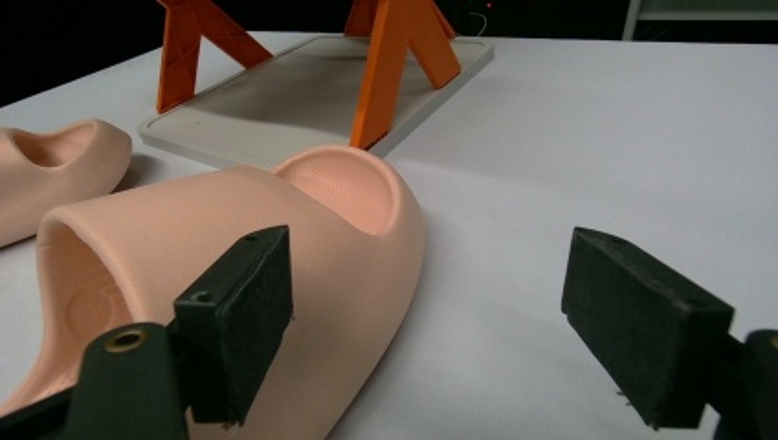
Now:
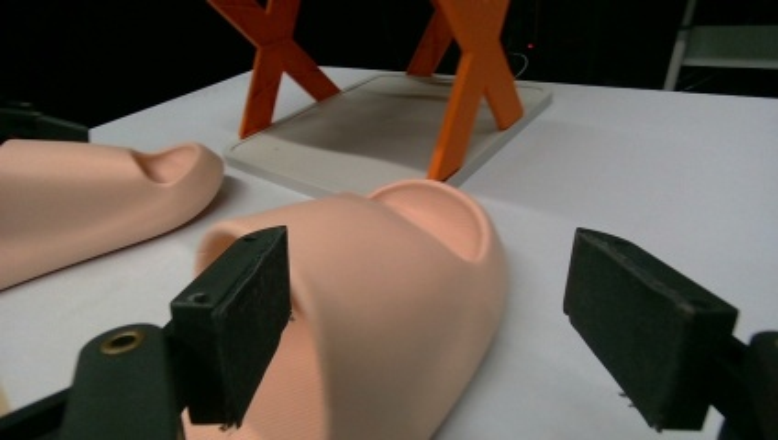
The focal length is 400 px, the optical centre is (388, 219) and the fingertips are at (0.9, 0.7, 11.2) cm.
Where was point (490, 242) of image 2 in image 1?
[403, 211]
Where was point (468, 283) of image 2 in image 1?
[372, 257]
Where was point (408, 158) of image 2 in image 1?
[337, 125]
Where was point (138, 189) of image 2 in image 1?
[22, 175]
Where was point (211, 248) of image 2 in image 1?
[53, 240]
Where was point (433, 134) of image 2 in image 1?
[356, 97]
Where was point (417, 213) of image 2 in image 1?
[330, 184]
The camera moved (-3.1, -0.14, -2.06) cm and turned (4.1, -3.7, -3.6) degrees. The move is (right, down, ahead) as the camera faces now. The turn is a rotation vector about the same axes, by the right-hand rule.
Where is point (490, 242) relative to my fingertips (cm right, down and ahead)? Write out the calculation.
In image 1: (403, 211)
Lens distortion: small
Without the rotation = (403, 211) rotated by (-4.1, 3.7, 3.6) degrees = (429, 241)
Shift in x = 429 - 490 = -61 px
Pixels from centre = 429 - 388 = 41 px
Depth = (focal length * move right - pixels from centre * move ahead) / shift = (400 * (-3.1) - 41 * (-2.06)) / (-61) = (-1240 - (-84.46)) / (-61) = -1155.54 / (-61) = 18.9 cm
Right of the camera = (x - centre x) * depth / focal length = (490 - 388) * 18.9 / 400 = 4.8 cm
Down from the camera = (y - centre y) * depth / focal length = (242 - 219) * 18.9 / 400 = 1.1 cm
Offset = (right, down, depth) - fingertips = (4.8, 1.1, 18.9) - (0.9, 0.7, 11.2) = (3.9, 0.4, 7.7) cm
Would the fingertips close on that exact spot? no
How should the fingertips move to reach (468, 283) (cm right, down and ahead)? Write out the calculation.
In image 1: (372, 257)
Lens distortion: small
Without the rotation = (372, 257) rotated by (-4.1, 3.7, 3.6) degrees = (395, 286)
Shift in x = 395 - 468 = -73 px
Pixels from centre = 395 - 388 = 7 px
Depth = (focal length * move right - pixels from centre * move ahead) / shift = (400 * (-3.1) - 7 * (-2.06)) / (-73) = (-1240 - (-14.42)) / (-73) = -1225.58 / (-73) = 16.8 cm
Right of the camera = (x - centre x) * depth / focal length = (468 - 388) * 16.8 / 400 = 3.4 cm
Down from the camera = (y - centre y) * depth / focal length = (283 - 219) * 16.8 / 400 = 2.7 cm
Offset = (right, down, depth) - fingertips = (3.4, 2.7, 16.8) - (0.9, 0.7, 11.2) = (2.5, 2.0, 5.6) cm
Would the fingertips close on that exact spot? no
